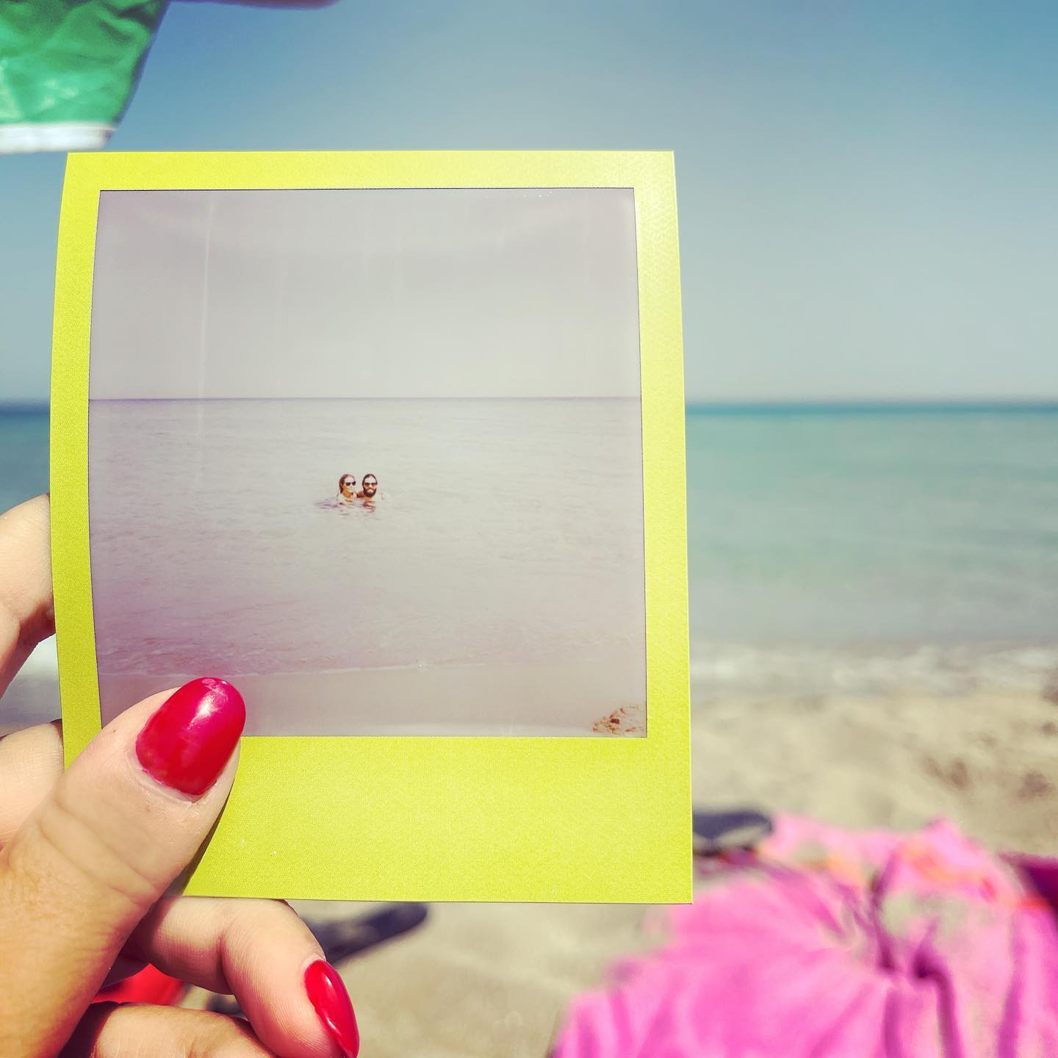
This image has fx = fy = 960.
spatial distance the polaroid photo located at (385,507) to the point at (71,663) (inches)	2
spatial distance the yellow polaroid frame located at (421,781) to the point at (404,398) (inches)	2
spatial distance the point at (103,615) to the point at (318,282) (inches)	2
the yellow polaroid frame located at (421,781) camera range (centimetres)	14
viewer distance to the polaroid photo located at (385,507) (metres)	0.13
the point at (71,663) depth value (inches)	5
